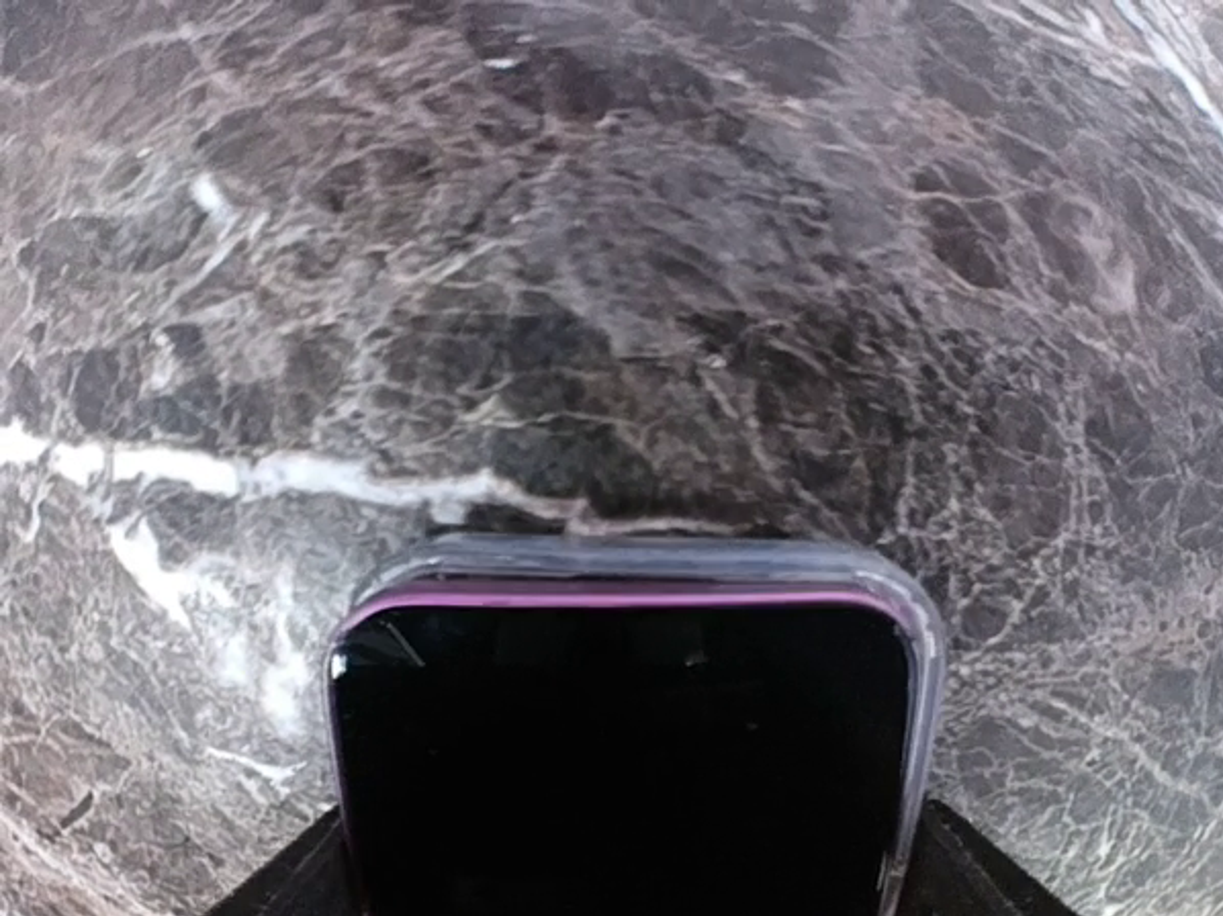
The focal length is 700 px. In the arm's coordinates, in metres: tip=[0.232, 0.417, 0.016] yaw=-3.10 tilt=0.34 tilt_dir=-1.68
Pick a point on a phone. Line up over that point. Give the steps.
Phone: at (624, 820)
Where the gripper would land: (638, 848)
Offset right in the image ≈ -0.003 m
Offset up in the image ≈ 0.010 m
Image right, in the arm's axes = (cos(yaw), sin(yaw)) = (cos(-3.10), sin(-3.10)) = (-0.999, -0.042)
Image up, in the arm's axes = (-sin(yaw), cos(yaw)) = (0.042, -0.999)
Move = offset right * image right + offset up * image up = -0.003 * (-0.999, -0.042) + 0.010 * (0.042, -0.999) = (0.003, -0.010) m
Target = tip + move = (0.232, 0.417) + (0.003, -0.010) = (0.235, 0.407) m
Length of the move = sqrt(0.003^2 + (-0.010)^2) = 0.010 m
Lined up before the move (within 0.02 m)? 0.010 < 0.02, so yes
